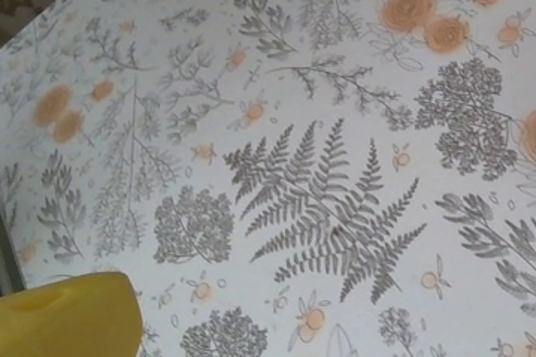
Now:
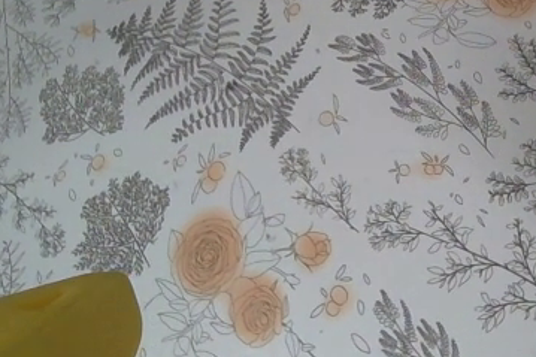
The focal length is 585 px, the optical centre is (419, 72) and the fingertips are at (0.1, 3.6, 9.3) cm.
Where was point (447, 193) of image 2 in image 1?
out of view
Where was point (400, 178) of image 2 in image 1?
out of view
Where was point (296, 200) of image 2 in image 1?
out of view
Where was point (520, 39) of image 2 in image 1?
out of view
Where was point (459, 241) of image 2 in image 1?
out of view
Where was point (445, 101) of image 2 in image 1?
out of view
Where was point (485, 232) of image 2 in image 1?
out of view
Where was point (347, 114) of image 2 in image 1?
[450, 279]
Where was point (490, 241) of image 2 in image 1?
out of view
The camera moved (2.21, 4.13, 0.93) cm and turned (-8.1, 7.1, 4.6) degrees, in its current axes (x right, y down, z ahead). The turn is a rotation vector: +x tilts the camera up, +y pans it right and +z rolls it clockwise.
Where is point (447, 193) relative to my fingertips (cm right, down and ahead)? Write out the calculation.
Same point in image 1: out of view, so can't triangulate
Estimated depth ≈ 27.2 cm
Right of the camera = (x - centre x) * depth / focal length = (447 - 419) * 27.2 / 585 = 1.3 cm
Down from the camera = (y - centre y) * depth / focal length = (193 - 72) * 27.2 / 585 = 5.6 cm
From the fingertips = (right, down, depth) - fingertips = (1.3, 5.6, 27.2) - (0.1, 3.6, 9.3) = (1.2, 2.0, 17.9) cm
Between the fingers? no
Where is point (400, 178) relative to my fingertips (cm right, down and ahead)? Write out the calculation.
Same point in image 1: out of view, so can't triangulate
Estimated depth ≈ 28.1 cm
Right of the camera = (x - centre x) * depth / focal length = (400 - 419) * 28.1 / 585 = -0.9 cm
Down from the camera = (y - centre y) * depth / focal length = (178 - 72) * 28.1 / 585 = 5.1 cm
From the fingertips = (right, down, depth) - fingertips = (-0.9, 5.1, 28.1) - (0.1, 3.6, 9.3) = (-1.0, 1.5, 18.8) cm
Between the fingers? no
